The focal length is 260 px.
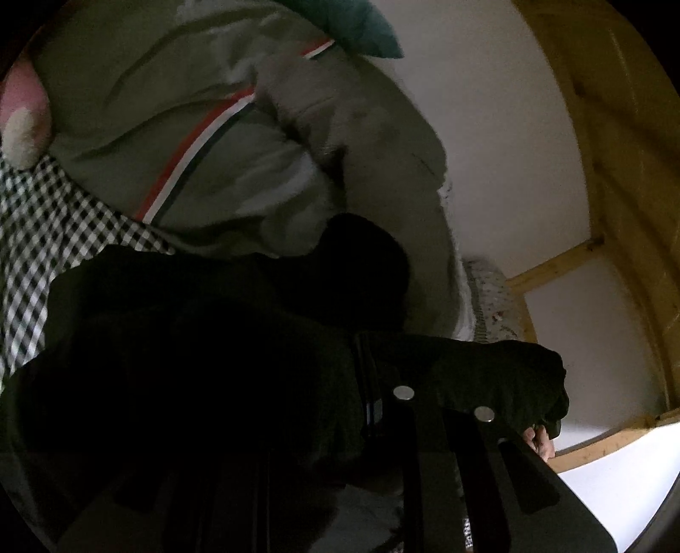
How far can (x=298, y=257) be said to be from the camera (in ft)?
0.80

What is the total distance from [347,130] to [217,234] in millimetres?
164

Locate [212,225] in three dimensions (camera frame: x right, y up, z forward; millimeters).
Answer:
(-119, 54, 224)

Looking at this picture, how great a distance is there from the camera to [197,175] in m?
0.20

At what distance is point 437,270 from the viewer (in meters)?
0.35

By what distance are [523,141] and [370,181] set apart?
98.0 centimetres

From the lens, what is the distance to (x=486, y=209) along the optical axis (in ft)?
3.52

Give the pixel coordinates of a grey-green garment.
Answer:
(204, 127)

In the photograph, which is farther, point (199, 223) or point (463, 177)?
point (463, 177)

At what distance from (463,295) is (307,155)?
428 mm

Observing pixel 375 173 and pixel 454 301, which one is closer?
pixel 375 173

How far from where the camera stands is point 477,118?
2.422 ft

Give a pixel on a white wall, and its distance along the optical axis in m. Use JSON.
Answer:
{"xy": [488, 106], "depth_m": 0.681}

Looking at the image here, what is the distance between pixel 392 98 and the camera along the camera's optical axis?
55.5 cm

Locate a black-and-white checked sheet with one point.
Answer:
(33, 238)

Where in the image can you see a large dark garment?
[191,362]

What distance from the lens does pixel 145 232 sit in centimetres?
21.4

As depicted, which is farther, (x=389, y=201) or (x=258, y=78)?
(x=389, y=201)

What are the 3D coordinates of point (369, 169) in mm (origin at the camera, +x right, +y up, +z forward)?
(32, 116, 250)

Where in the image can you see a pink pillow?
[21, 111]

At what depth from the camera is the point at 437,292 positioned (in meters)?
0.36

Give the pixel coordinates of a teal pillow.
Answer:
[361,25]

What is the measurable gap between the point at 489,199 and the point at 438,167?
1.741 feet
